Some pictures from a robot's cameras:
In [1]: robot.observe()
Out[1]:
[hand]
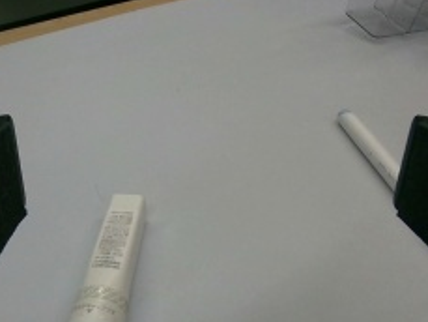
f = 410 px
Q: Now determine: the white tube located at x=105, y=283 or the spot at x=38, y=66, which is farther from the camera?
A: the spot at x=38, y=66
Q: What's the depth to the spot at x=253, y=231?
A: approximately 0.237m
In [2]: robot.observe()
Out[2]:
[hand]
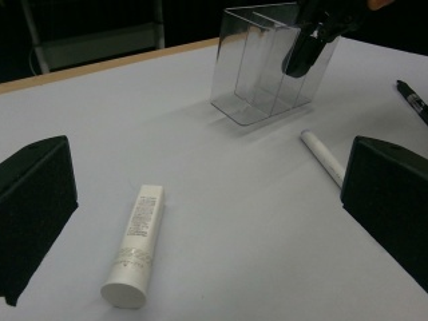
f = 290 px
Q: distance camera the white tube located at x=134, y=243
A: approximately 0.181m
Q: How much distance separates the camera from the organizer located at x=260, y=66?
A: approximately 0.277m
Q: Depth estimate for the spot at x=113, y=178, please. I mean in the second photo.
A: approximately 0.263m
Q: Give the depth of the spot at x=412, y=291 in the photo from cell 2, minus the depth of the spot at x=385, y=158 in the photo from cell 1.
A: -0.080m
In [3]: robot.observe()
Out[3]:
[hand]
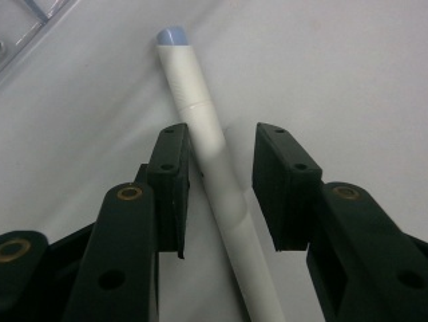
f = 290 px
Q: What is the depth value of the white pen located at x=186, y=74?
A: approximately 0.100m
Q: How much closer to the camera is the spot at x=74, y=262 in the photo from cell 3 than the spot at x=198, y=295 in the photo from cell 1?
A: 0.138m
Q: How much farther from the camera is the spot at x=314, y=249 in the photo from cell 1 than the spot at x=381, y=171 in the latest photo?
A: 0.101m
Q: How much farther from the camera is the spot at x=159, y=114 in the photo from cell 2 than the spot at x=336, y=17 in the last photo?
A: 0.242m
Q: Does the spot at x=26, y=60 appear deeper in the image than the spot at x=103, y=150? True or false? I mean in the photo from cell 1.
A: true
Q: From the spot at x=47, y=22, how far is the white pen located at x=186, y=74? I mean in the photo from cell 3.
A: approximately 0.056m
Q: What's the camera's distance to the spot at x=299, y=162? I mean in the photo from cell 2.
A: approximately 0.295m
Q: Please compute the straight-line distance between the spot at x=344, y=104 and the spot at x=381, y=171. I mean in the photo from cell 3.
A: approximately 0.033m
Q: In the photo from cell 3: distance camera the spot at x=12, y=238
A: approximately 0.060m
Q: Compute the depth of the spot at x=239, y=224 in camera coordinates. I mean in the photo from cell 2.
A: approximately 0.228m
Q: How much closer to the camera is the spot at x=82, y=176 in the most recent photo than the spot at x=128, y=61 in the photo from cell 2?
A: 0.459m
